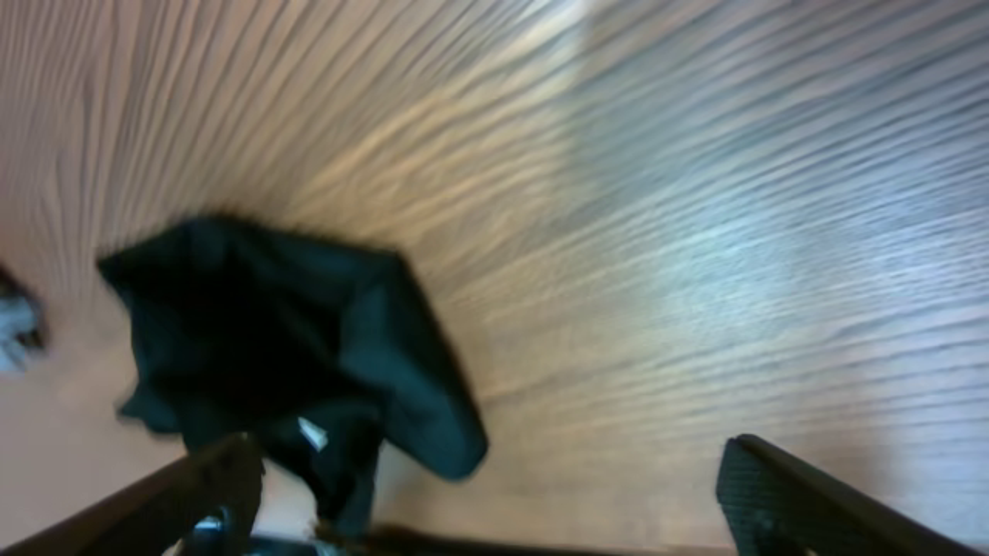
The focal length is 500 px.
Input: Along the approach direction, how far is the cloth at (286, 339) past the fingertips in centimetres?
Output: 20.1
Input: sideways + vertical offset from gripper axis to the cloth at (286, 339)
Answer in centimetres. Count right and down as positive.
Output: (-13.1, 9.8)
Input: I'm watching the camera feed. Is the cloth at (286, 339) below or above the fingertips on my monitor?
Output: above
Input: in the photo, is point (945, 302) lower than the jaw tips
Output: no
